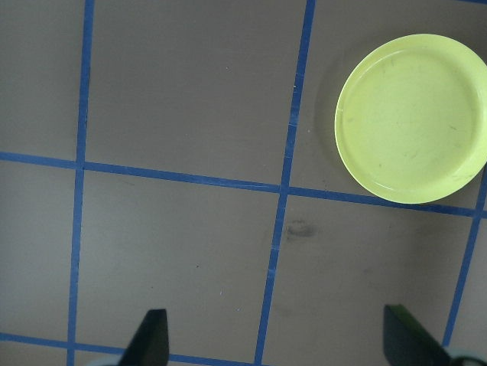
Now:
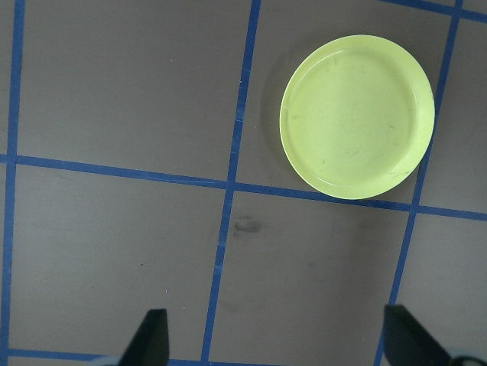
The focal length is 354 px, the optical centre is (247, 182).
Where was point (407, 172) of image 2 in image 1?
[471, 175]
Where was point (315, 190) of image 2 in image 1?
[371, 194]
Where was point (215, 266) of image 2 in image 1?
[269, 270]
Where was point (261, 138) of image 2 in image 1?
[315, 142]
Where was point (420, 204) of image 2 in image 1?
[485, 209]
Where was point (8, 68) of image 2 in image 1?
[78, 81]
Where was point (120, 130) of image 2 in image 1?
[178, 137]
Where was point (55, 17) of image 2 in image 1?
[119, 31]
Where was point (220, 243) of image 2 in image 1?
[274, 247]
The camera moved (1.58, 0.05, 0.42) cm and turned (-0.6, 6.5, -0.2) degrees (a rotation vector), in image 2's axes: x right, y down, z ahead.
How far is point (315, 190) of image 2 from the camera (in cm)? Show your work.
Match in image 1: (371, 194)
Lens distortion: small
Without the rotation = (371, 194) rotated by (0.6, -6.5, 0.2) degrees = (327, 190)
Disparity in x = 327 − 315 = 12 px
Pixels from centre = 327 − 247 = 80 px
Depth = (focal length × move right − pixels from centre × move ahead) ÷ disparity = (354 × 1.58 − 80 × 0.42) ÷ 12 = (559.32 − 33.6) ÷ 12 = 525.72 ÷ 12 = 43.8 cm
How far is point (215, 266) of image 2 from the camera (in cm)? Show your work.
Match in image 1: (269, 270)
Lens distortion: small
Without the rotation = (269, 270) rotated by (0.6, -6.5, 0.2) degrees = (228, 266)
Disparity in x = 228 − 215 = 13 px
Pixels from centre = 228 − 247 = -19 px
Depth = (focal length × move right − pixels from centre × move ahead) ÷ disparity = (354 × 1.58 − (-19) × 0.42) ÷ 13 = (559.32 − (-7.98)) ÷ 13 = 567.3 ÷ 13 = 43.6 cm
